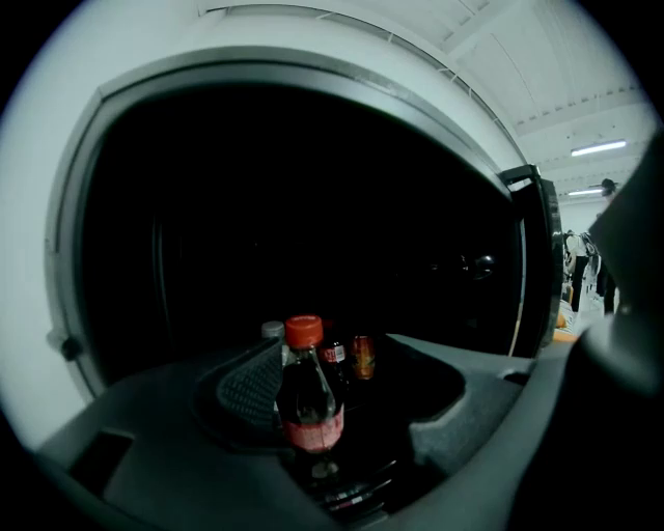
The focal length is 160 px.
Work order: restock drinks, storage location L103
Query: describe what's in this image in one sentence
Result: A fisheye view past a dark gripper into a black, grey-framed opening, with a few drink bottles and a can in front of it and a white-walled room with people at the right.
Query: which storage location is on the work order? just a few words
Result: Location L103
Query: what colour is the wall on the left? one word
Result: White
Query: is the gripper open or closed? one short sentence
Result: The gripper is open.
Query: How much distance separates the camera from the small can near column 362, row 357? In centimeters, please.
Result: 33.5 centimeters
